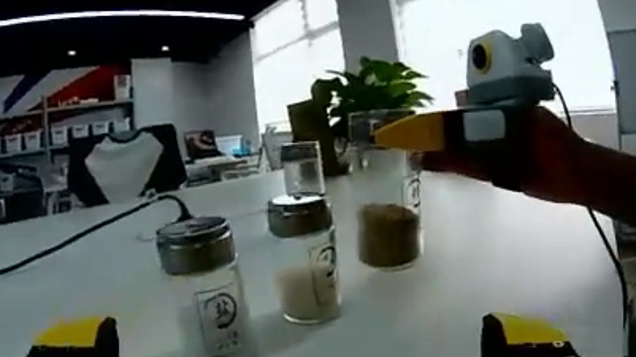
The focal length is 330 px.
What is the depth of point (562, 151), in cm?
20.2
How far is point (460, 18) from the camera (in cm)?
215.3
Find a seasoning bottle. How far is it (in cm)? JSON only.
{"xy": [194, 246], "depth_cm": 16.0}
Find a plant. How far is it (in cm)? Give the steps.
Position in the image: (381, 84)
Endpoints: (326, 110), (415, 71)
Size in the image = sqrt((415 - 326)^2 + (110 - 71)^2) = 97 px
Actual size ≈ 30.6 cm
Distance from the camera = focal length * actual size / size in the image = 330 * 30.6 / 97 = 104.1 cm
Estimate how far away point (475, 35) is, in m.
2.10
